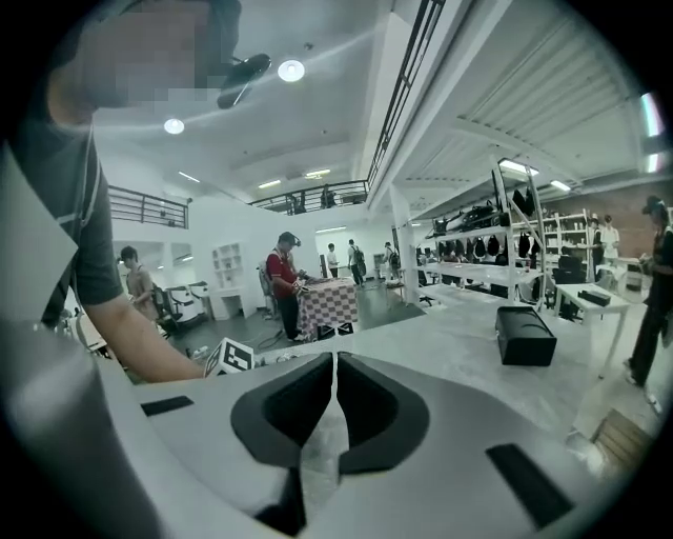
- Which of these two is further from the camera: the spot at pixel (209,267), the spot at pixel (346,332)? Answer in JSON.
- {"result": "spot at pixel (209,267)"}
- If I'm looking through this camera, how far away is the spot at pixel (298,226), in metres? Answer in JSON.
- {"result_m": 3.94}
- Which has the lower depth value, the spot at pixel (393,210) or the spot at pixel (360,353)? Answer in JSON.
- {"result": "spot at pixel (360,353)"}
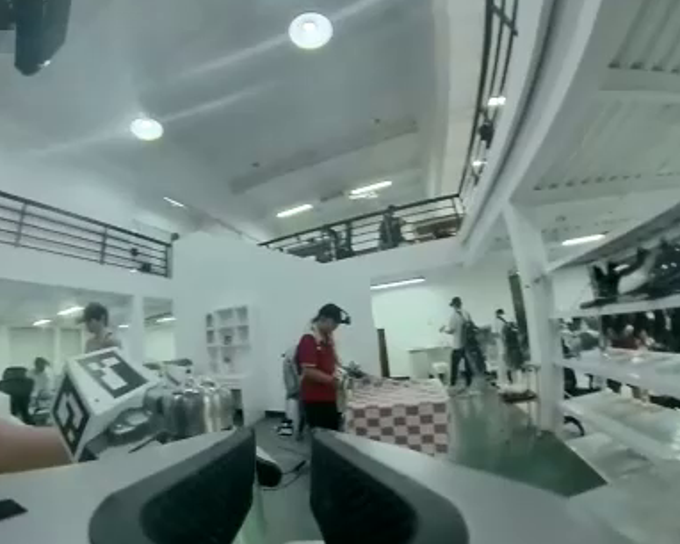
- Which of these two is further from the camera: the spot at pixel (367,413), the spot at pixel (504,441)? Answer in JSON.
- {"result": "spot at pixel (504,441)"}
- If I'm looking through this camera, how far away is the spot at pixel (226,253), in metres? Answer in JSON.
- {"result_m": 4.64}
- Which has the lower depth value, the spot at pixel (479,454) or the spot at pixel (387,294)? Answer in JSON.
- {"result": "spot at pixel (479,454)"}
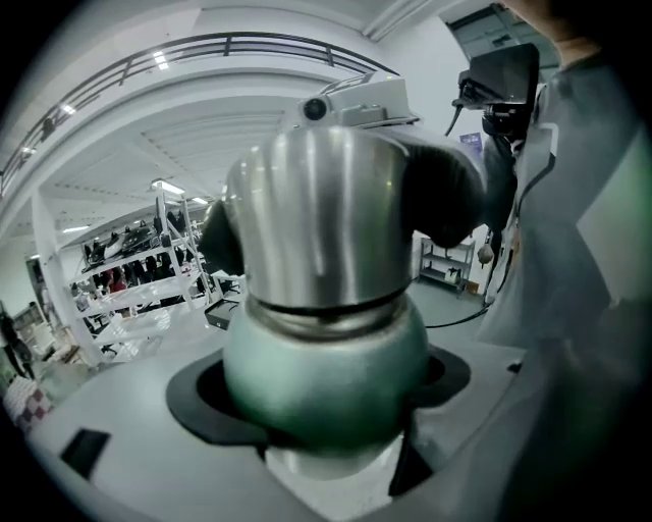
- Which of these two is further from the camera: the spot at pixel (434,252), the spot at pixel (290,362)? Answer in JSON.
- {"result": "spot at pixel (434,252)"}
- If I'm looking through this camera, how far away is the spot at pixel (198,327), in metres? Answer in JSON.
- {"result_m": 0.64}
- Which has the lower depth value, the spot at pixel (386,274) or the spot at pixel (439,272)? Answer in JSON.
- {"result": "spot at pixel (386,274)"}
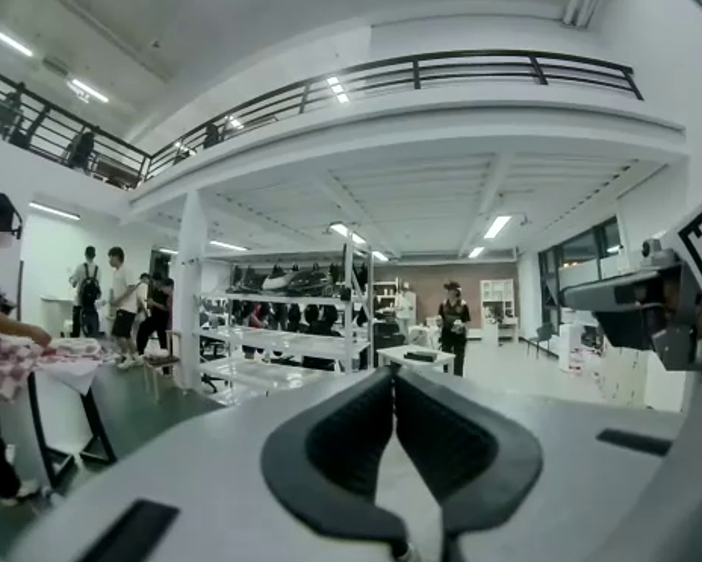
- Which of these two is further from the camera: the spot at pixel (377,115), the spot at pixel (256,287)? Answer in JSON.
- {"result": "spot at pixel (256,287)"}
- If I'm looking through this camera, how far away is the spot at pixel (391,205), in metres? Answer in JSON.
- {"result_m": 3.45}
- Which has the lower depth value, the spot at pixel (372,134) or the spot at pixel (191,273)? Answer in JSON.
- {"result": "spot at pixel (372,134)"}
